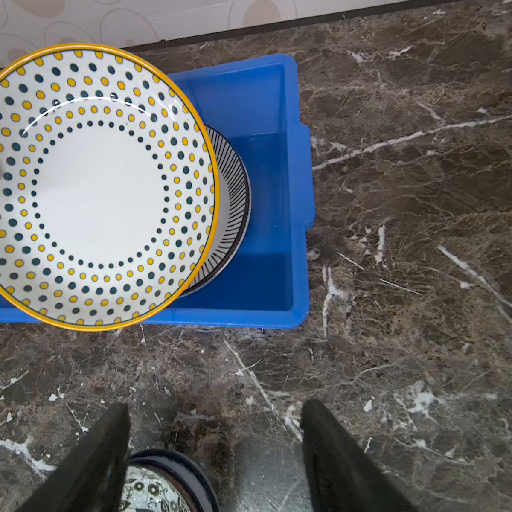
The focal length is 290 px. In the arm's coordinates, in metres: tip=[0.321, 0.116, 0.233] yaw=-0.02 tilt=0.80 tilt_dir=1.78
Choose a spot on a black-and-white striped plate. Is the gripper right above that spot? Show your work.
Black-and-white striped plate: pixel (234, 180)
Going straight down, the gripper lands at: (263, 370)
Offset right in the picture: about -0.017 m
Offset up in the picture: about 0.186 m
Picture right, in the arm's axes = (cos(yaw), sin(yaw)) = (cos(-0.02), sin(-0.02)) = (1.000, -0.020)
Picture up, in the arm's axes = (-sin(yaw), cos(yaw)) = (0.020, 1.000)
Move = offset right * picture right + offset up * picture up = -0.017 * (1.000, -0.020) + 0.186 * (0.020, 1.000) = (-0.013, 0.186) m
Goal = tip + move = (0.321, 0.116) + (-0.013, 0.186) = (0.308, 0.302) m
Length of the move = sqrt((-0.013)^2 + 0.186^2) = 0.186 m
Lined up (within 0.02 m)? 0.186 >= 0.02, so no
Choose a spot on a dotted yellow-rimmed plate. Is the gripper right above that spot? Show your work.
Dotted yellow-rimmed plate: pixel (89, 233)
Going straight down, the gripper lands at: (263, 370)
Offset right in the picture: about -0.136 m
Offset up in the picture: about 0.112 m
Picture right, in the arm's axes = (cos(yaw), sin(yaw)) = (cos(-0.02), sin(-0.02)) = (1.000, -0.020)
Picture up, in the arm's axes = (-sin(yaw), cos(yaw)) = (0.020, 1.000)
Move = offset right * picture right + offset up * picture up = -0.136 * (1.000, -0.020) + 0.112 * (0.020, 1.000) = (-0.134, 0.115) m
Goal = tip + move = (0.321, 0.116) + (-0.134, 0.115) = (0.187, 0.231) m
Length of the move = sqrt((-0.134)^2 + 0.115^2) = 0.177 m
Lined up (within 0.02 m)? 0.177 >= 0.02, so no
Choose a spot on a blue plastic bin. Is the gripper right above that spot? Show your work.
Blue plastic bin: pixel (242, 94)
Going straight down, the gripper lands at: (263, 370)
Offset right in the picture: about 0.000 m
Offset up in the picture: about 0.267 m
Picture right, in the arm's axes = (cos(yaw), sin(yaw)) = (cos(-0.02), sin(-0.02)) = (1.000, -0.020)
Picture up, in the arm's axes = (-sin(yaw), cos(yaw)) = (0.020, 1.000)
Move = offset right * picture right + offset up * picture up = 0.000 * (1.000, -0.020) + 0.267 * (0.020, 1.000) = (0.005, 0.267) m
Goal = tip + move = (0.321, 0.116) + (0.005, 0.267) = (0.326, 0.383) m
Length of the move = sqrt(0.005^2 + 0.267^2) = 0.267 m
Lined up (within 0.02 m)? 0.267 >= 0.02, so no
